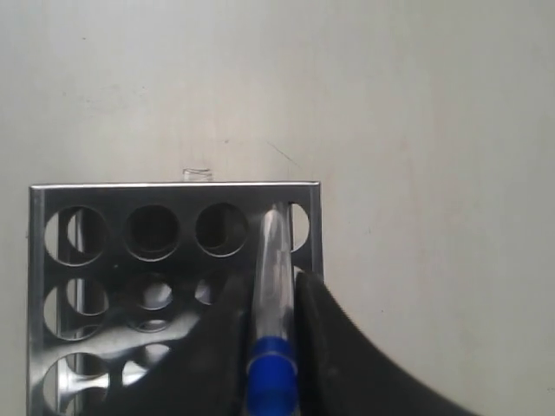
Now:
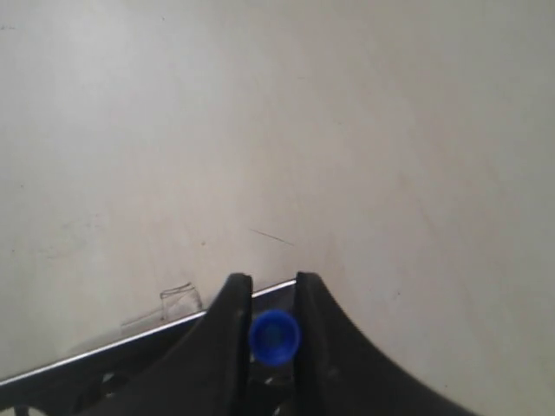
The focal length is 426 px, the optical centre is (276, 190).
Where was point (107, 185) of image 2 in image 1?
[159, 64]
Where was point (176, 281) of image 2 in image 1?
[196, 164]
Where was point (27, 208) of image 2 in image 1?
[85, 59]
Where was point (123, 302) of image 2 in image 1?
[149, 166]
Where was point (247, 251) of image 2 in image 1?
[261, 159]
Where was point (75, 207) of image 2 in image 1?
[127, 73]
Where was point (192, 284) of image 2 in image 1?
[210, 171]
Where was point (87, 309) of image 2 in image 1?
[117, 163]
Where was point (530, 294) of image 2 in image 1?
[468, 263]
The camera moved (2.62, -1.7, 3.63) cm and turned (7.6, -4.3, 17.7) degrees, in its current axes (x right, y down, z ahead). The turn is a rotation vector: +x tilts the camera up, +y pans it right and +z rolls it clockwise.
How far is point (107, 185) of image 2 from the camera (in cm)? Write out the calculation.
Same point in image 1: (159, 64)
Lens distortion: small
With the camera's turn undone = (159, 64) rotated by (-7.6, 4.3, -17.7) degrees = (172, 159)
Shift in x = 172 − 107 = 65 px
Pixels from centre = 172 − 276 = -104 px
Depth = (focal length × move right − pixels from centre × move ahead) ÷ shift = (426 × 2.62 − (-104) × 3.63) ÷ 65 = (1116.12 − (-377.52)) ÷ 65 = 1493.64 ÷ 65 = 23.0 cm
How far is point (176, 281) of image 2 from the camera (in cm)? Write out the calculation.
Same point in image 1: (196, 164)
Lens distortion: small
With the camera's turn undone = (196, 164) rotated by (-7.6, 4.3, -17.7) degrees = (233, 240)
Shift in x = 233 − 176 = 57 px
Pixels from centre = 233 − 276 = -43 px
Depth = (focal length × move right − pixels from centre × move ahead) ÷ shift = (426 × 2.62 − (-43) × 3.63) ÷ 57 = (1116.12 − (-156.09)) ÷ 57 = 1272.21 ÷ 57 = 22.3 cm
